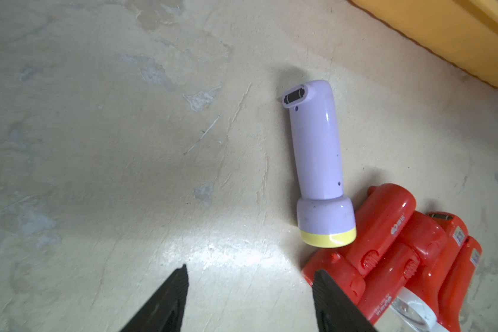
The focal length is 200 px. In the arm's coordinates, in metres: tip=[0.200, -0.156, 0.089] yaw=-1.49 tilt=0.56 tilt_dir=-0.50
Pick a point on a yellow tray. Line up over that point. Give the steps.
Yellow tray: at (466, 27)
Going straight down, the gripper lands at: (223, 233)
Offset right in the image: about 0.200 m
Offset up in the image: about 0.163 m
Image right, in the arm's axes = (cos(yaw), sin(yaw)) = (cos(-1.49), sin(-1.49)) = (0.081, -0.997)
Image up, in the arm's axes = (-sin(yaw), cos(yaw)) = (0.997, 0.081)
Move = offset right * image right + offset up * image up = 0.200 * (0.081, -0.997) + 0.163 * (0.997, 0.081) = (0.179, -0.186) m
New position = tip + move = (0.200, -0.156) + (0.179, -0.186) = (0.379, -0.342) m
Distance to move = sqrt(0.179^2 + (-0.186)^2) = 0.258 m
Already lined up (within 0.02 m)? 0.258 >= 0.02, so no
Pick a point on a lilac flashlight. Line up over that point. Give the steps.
Lilac flashlight: at (325, 211)
Going straight down, the gripper lands at: (223, 233)
Offset right in the image: about 0.070 m
Offset up in the image: about 0.019 m
Image right, in the arm's axes = (cos(yaw), sin(yaw)) = (cos(-1.49), sin(-1.49)) = (0.081, -0.997)
Image up, in the arm's axes = (-sin(yaw), cos(yaw)) = (0.997, 0.081)
Move = offset right * image right + offset up * image up = 0.070 * (0.081, -0.997) + 0.019 * (0.997, 0.081) = (0.025, -0.068) m
New position = tip + move = (0.200, -0.156) + (0.025, -0.068) = (0.225, -0.224) m
Distance to move = sqrt(0.025^2 + (-0.068)^2) = 0.072 m
Already lined up (within 0.02 m)? 0.072 >= 0.02, so no
